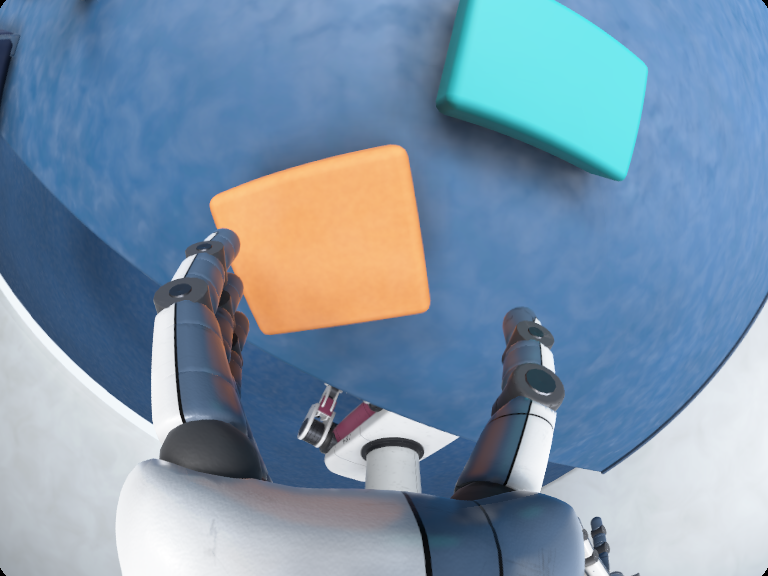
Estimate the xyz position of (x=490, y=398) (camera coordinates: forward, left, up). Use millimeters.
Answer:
(390, -160, -166)

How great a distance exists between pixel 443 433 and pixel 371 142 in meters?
0.767

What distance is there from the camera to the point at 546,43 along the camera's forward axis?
0.130 meters

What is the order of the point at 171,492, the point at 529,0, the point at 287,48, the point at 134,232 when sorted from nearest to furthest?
1. the point at 171,492
2. the point at 529,0
3. the point at 287,48
4. the point at 134,232

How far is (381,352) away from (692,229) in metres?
0.510

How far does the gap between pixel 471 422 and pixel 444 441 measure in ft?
1.378

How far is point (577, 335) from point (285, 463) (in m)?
2.376

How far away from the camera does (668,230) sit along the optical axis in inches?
9.90

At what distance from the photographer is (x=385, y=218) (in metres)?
0.172

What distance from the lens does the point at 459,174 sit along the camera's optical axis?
24.0cm

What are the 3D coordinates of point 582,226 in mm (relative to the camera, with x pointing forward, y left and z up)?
(259, -219, 68)

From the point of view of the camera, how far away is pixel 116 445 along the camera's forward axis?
1.650m

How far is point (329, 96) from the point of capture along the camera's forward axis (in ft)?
0.677

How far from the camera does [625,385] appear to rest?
1.321 feet

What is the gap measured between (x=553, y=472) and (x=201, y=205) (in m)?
3.463

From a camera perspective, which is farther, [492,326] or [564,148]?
[492,326]

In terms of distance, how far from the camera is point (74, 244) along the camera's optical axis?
1007 mm

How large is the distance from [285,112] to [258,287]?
15.7 centimetres

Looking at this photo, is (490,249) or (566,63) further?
(490,249)

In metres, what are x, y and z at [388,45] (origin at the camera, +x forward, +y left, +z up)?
(0.183, -0.004, 0.207)

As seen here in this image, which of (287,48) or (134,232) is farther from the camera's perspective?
(134,232)

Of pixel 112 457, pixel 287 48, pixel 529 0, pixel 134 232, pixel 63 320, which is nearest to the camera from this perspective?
pixel 529 0

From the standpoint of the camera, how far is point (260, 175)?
0.240 meters
